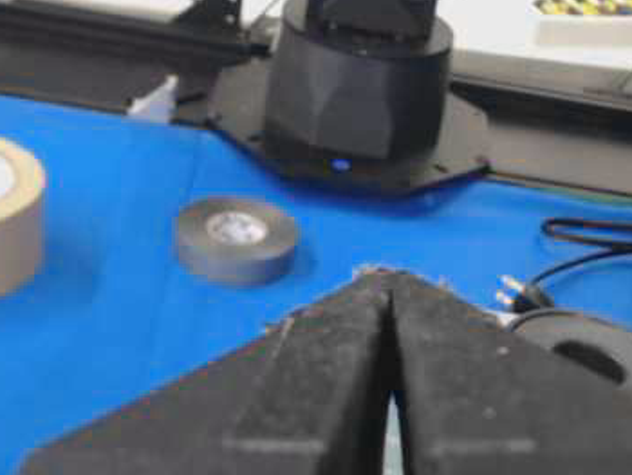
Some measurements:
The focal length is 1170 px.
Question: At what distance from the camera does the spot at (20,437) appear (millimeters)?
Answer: 547 millimeters.

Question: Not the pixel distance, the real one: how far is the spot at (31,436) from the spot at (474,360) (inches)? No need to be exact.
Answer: It's about 18 inches.

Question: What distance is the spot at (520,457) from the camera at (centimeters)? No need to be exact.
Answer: Roughly 9 centimeters from the viewpoint.

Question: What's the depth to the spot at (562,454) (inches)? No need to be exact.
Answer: The spot at (562,454) sits about 3 inches away.

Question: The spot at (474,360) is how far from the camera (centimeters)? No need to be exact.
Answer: Depth: 11 centimeters.

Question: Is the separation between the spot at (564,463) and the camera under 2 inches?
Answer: no

